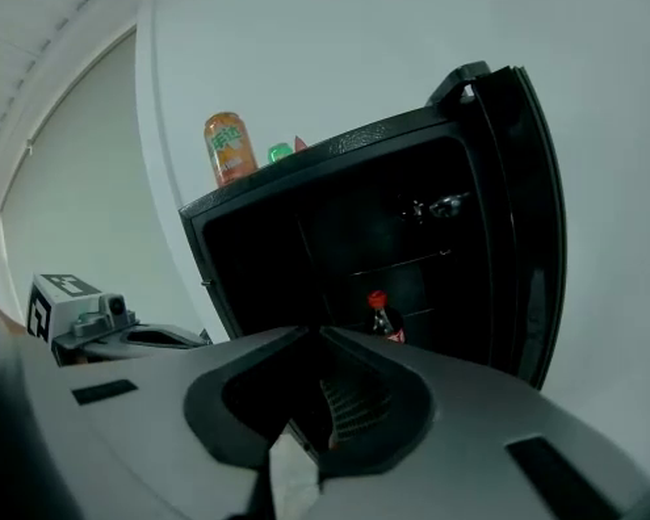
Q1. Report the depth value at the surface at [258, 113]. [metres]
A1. 0.47 metres

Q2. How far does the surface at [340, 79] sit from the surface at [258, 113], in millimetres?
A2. 264 millimetres

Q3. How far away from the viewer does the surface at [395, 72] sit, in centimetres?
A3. 40 centimetres

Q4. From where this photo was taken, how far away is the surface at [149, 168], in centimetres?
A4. 53 centimetres

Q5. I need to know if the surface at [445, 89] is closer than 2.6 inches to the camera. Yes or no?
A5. no

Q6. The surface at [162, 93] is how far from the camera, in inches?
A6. 18 inches

